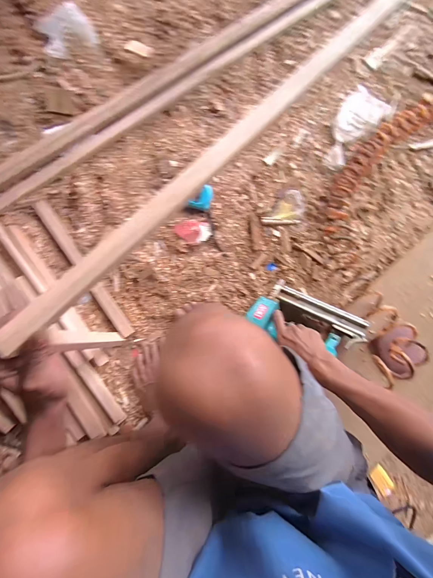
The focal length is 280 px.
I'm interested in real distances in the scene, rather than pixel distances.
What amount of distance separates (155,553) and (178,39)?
0.93 metres

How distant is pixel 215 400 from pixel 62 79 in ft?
2.49

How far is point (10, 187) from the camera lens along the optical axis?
23.08 inches

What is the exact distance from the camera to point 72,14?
2.020 ft

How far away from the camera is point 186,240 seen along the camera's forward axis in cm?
62.8

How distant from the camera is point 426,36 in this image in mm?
753

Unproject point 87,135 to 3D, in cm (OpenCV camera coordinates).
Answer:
(-28.5, -33.9, 61.4)

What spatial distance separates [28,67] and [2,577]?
83.5 centimetres

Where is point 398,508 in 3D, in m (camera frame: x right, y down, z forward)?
(0.388, 0.468, 0.589)

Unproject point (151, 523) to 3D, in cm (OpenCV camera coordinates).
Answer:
(-5.9, 21.3, 25.2)

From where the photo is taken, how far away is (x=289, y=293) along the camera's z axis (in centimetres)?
61.4

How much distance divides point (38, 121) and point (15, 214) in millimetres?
210

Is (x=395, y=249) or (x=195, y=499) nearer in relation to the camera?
(x=195, y=499)

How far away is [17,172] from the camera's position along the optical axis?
0.59 meters

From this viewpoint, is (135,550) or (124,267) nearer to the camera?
(135,550)

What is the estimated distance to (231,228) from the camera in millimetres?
650

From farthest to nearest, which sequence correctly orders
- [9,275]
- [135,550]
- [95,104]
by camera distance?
1. [95,104]
2. [9,275]
3. [135,550]

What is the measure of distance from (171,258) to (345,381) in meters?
0.42

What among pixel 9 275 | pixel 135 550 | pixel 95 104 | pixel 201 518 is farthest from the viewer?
pixel 95 104

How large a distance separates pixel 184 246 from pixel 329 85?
1.886ft

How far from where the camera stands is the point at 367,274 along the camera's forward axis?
65.6 cm

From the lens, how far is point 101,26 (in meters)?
0.64
